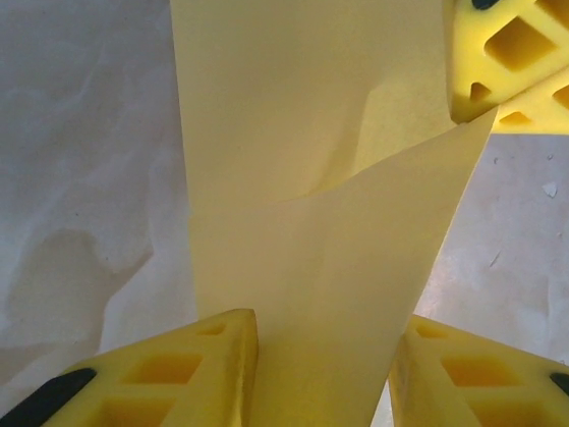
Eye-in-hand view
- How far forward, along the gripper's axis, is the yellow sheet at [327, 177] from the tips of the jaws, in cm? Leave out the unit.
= 5.0
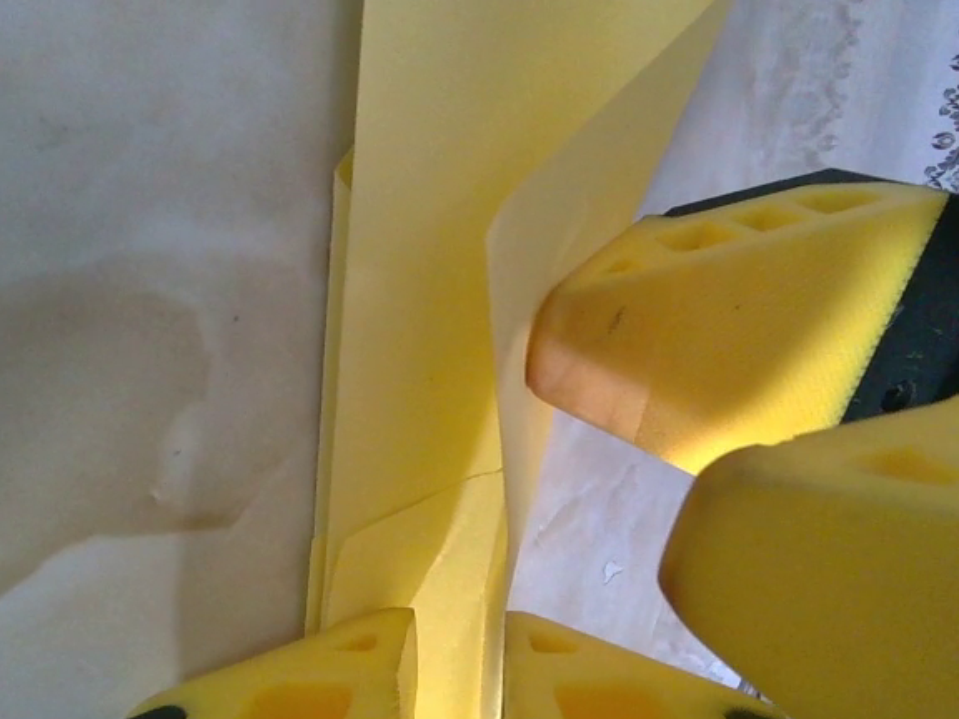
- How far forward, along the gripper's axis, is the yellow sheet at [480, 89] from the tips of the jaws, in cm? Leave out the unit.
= 3.1
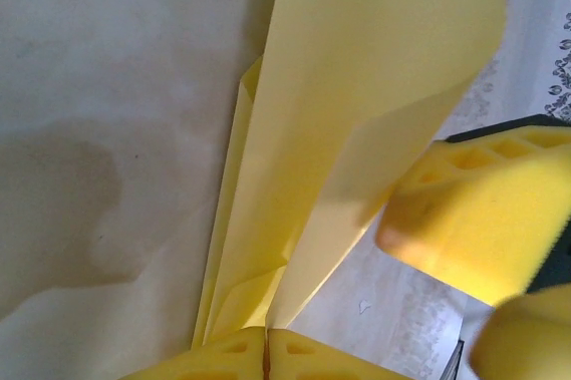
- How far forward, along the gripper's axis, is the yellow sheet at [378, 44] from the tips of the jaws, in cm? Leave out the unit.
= 4.7
